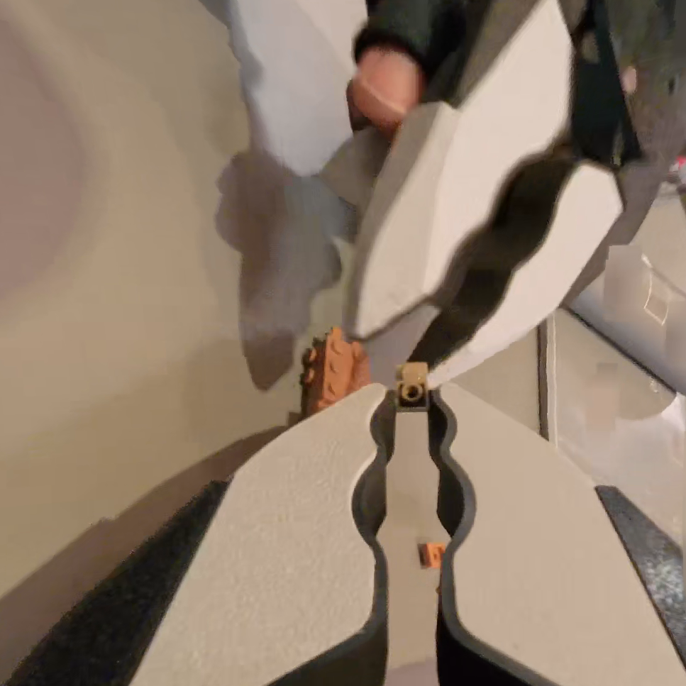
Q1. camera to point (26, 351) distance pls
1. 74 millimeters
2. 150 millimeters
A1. 2.

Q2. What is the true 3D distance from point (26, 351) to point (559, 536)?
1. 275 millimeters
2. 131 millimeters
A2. 2.

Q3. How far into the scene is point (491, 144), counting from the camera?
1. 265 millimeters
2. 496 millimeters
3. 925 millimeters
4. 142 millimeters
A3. 4.

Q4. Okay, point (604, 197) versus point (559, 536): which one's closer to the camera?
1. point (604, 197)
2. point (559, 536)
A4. 2.

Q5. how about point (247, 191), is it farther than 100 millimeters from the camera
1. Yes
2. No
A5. 1.

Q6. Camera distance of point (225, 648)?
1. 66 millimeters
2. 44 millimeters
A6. 1.

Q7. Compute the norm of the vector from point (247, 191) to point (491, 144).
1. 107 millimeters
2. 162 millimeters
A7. 1.

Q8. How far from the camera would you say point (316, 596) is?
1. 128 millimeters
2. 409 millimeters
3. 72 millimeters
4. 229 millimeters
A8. 3.

